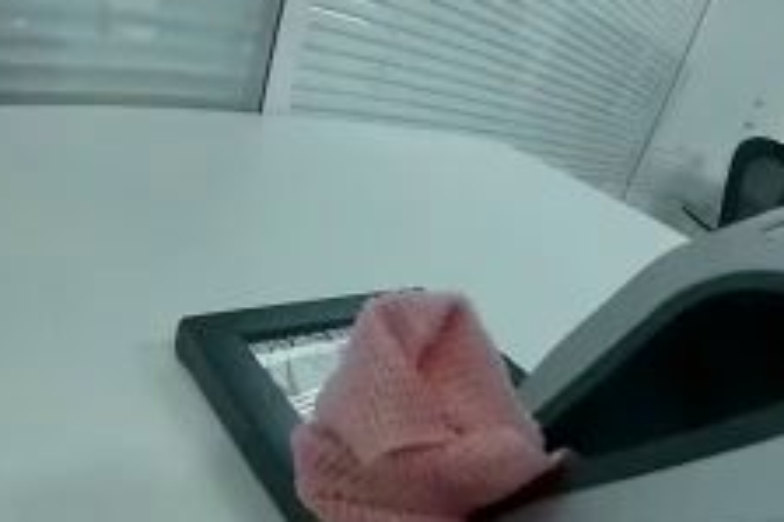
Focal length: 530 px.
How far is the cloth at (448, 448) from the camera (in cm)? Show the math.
Actual size ≈ 5.1 cm
Edges: (326, 382), (523, 489)
Size in pixels = √((523 - 326)² + (489 - 382)²) = 224 px
Depth = focal length × actual size / size in pixels = 530 × 5.1 / 224 = 12.1 cm
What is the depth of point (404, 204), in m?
0.39
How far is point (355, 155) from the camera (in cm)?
46.2
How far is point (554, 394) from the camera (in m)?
0.13
